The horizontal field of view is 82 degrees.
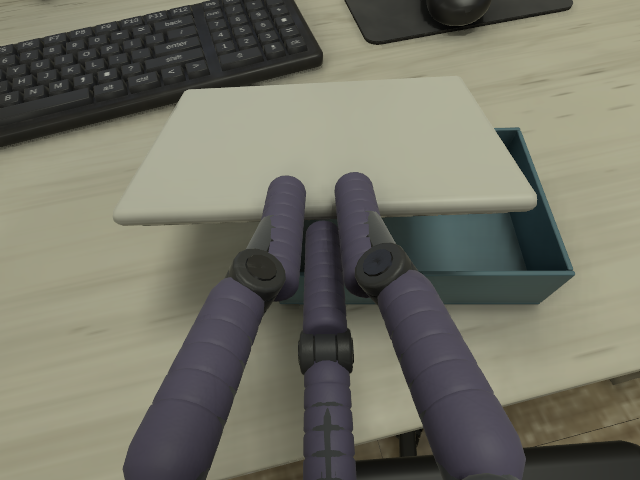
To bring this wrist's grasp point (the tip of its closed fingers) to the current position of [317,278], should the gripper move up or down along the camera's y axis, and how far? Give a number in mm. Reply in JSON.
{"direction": "down", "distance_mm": 19}

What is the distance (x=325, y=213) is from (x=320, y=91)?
99mm

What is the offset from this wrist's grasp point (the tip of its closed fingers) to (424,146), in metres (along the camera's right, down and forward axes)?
(0.045, -0.035, 0.031)

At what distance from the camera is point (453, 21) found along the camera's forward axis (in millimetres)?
364

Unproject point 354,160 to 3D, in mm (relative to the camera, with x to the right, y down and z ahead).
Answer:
(15, -34, 156)

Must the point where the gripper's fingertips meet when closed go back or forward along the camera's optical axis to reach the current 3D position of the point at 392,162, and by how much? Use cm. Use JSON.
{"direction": "forward", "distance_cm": 2.4}

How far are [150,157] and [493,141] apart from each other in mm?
154

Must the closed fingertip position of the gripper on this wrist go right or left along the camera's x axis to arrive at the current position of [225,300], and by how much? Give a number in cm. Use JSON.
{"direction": "left", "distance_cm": 2.1}

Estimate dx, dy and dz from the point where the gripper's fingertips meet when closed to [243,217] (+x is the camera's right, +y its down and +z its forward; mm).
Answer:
(-30, -3, 10)

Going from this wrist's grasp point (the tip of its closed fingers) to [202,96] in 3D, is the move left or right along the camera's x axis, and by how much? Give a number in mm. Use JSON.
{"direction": "left", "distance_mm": 68}

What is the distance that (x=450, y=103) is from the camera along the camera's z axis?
0.19 m

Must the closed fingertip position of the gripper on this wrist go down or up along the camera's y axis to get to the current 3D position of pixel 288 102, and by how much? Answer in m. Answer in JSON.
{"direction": "up", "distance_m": 0.068}

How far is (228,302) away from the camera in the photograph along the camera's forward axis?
8.0 centimetres

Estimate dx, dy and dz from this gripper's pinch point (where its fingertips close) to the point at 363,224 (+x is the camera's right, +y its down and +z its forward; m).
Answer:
(0.012, 0.002, -0.024)

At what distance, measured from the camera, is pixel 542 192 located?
216 mm

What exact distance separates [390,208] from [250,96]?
0.12 m

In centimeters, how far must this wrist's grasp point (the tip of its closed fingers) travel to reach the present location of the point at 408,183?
4.0

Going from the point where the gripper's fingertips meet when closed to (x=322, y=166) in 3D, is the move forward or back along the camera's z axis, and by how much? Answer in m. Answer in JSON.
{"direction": "forward", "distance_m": 0.025}

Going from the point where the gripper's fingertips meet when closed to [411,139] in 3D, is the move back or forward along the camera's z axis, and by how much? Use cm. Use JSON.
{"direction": "forward", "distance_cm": 3.6}

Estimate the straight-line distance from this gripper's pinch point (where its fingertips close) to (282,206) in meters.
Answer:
0.02
